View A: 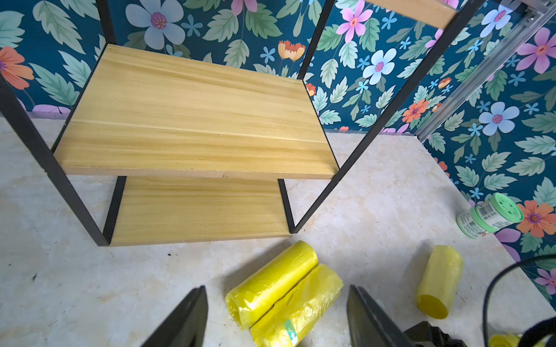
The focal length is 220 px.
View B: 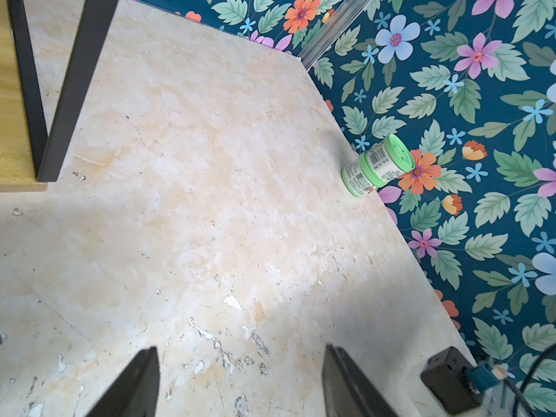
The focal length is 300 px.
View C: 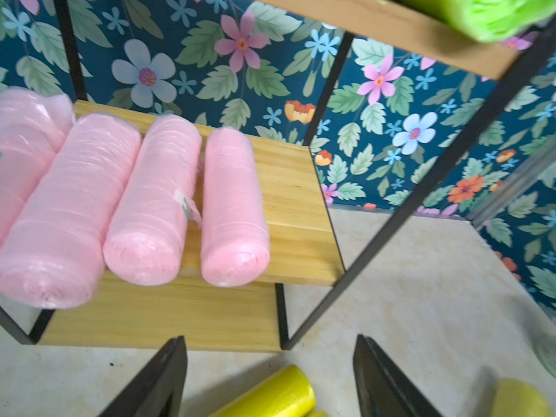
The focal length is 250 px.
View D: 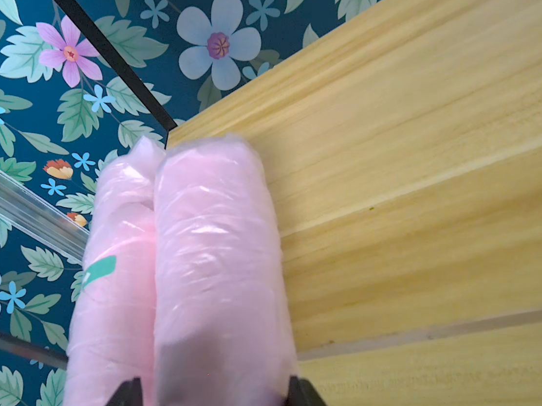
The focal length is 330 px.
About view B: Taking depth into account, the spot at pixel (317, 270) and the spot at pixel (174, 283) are twenty-one centimetres apart.
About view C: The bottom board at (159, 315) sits thirty-two centimetres from the camera.
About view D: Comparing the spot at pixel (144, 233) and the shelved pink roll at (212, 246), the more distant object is the spot at pixel (144, 233).
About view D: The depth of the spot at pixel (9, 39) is thirty centimetres.
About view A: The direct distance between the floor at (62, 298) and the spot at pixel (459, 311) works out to sixty-four centimetres.
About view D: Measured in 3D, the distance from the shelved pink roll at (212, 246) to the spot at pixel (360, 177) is nine centimetres.
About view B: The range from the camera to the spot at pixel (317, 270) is forty centimetres.
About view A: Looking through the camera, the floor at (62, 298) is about twenty-seven centimetres away.
